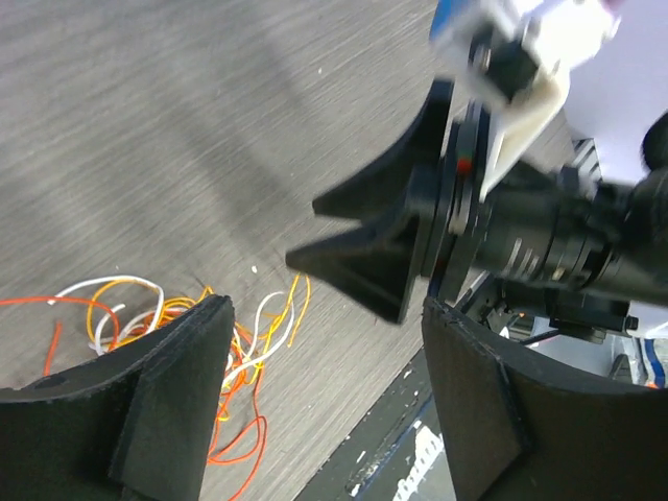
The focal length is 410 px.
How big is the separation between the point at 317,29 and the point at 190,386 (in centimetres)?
31.8

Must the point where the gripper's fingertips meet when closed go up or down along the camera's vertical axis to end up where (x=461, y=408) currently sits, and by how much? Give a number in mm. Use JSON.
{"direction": "down", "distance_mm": 21}

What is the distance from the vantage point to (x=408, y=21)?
0.393m

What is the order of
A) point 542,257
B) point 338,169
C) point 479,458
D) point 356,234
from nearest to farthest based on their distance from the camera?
point 479,458 → point 542,257 → point 356,234 → point 338,169

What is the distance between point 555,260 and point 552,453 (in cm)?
14.6

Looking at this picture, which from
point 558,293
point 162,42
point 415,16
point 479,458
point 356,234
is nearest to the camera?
point 479,458

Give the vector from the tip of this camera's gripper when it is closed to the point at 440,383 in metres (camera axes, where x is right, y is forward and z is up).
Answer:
(0.035, -0.029, -0.020)

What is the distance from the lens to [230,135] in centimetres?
29.8

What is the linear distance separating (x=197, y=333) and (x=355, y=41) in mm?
329

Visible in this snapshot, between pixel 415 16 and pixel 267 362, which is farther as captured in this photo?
pixel 415 16

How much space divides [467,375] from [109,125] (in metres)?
0.255

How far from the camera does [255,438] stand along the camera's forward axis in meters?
0.329

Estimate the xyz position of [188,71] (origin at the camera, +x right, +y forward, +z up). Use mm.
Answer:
(-100, 277, 123)

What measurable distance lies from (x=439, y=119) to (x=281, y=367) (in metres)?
0.231

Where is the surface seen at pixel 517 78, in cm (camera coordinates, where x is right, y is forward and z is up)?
(6.0, 13.4, 5.8)

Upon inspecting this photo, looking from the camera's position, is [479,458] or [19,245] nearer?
[479,458]

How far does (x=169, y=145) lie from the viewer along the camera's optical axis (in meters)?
0.274

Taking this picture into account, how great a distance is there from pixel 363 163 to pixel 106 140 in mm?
208

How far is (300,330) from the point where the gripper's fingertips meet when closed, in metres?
0.205

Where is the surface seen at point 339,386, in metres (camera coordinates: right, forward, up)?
(0.004, 0.377, -0.123)

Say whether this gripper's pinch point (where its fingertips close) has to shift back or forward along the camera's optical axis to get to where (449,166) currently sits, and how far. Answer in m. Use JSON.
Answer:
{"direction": "forward", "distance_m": 0.021}

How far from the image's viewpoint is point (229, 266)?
0.306 meters

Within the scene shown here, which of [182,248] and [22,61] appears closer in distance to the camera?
[22,61]

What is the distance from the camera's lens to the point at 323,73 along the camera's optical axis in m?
0.341

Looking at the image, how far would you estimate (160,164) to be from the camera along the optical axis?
0.890 ft

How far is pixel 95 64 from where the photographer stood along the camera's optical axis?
0.245 metres

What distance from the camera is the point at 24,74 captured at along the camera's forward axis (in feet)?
0.741
